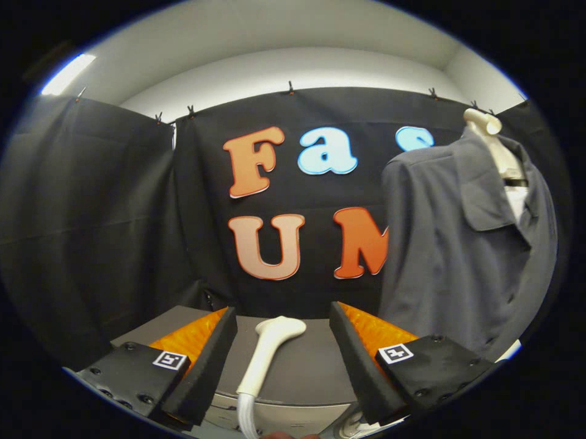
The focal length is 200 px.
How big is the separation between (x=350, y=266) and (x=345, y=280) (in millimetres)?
72

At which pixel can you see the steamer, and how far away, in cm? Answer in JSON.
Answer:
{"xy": [268, 357], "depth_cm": 27.1}

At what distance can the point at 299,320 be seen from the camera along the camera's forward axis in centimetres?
42.3

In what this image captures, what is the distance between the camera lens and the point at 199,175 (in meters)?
0.93

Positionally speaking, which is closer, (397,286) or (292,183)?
(397,286)

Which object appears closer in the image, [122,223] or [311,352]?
[311,352]

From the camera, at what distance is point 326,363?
0.27 meters

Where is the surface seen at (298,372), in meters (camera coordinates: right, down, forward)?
(0.016, 0.310, 0.252)

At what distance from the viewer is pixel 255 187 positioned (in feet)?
2.76

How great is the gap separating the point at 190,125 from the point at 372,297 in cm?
137.0

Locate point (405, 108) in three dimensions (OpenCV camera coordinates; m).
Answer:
(0.560, -0.626, 0.714)

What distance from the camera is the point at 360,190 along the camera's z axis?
762 mm

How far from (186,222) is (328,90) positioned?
106.1cm

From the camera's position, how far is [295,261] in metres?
0.81

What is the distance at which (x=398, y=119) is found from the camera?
0.72m

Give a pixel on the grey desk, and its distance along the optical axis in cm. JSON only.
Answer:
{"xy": [306, 366], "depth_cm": 27.1}

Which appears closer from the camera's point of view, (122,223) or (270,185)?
(122,223)

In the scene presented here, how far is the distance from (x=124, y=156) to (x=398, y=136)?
1.20 meters

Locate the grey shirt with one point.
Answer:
(453, 244)

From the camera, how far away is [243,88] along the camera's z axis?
899 millimetres

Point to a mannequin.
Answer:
(486, 131)
